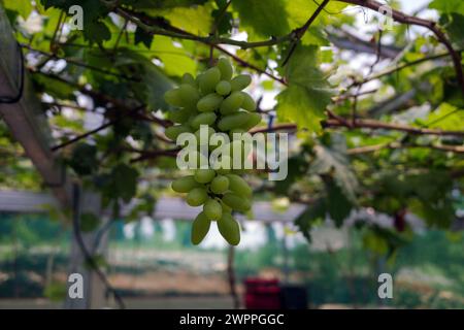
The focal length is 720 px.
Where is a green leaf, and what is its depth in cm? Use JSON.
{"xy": [304, 91], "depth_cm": 103.1}
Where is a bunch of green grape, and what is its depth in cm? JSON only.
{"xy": [219, 118], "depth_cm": 82.0}
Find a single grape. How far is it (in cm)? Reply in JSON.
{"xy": [200, 228], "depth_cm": 77.2}
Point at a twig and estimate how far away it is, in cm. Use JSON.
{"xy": [84, 246], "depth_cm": 190.6}
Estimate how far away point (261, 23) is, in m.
0.936
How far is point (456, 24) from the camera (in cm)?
101.8
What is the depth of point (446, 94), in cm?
118.8
